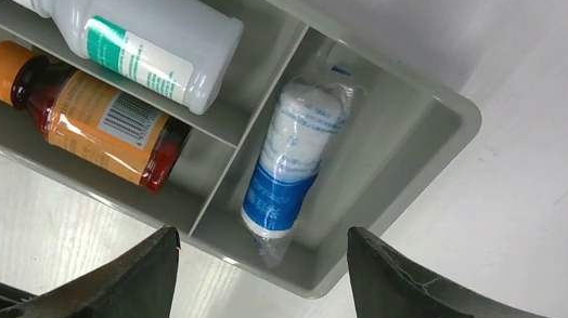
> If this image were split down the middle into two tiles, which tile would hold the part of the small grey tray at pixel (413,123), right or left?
right
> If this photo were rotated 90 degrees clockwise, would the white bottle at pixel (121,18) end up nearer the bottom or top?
top
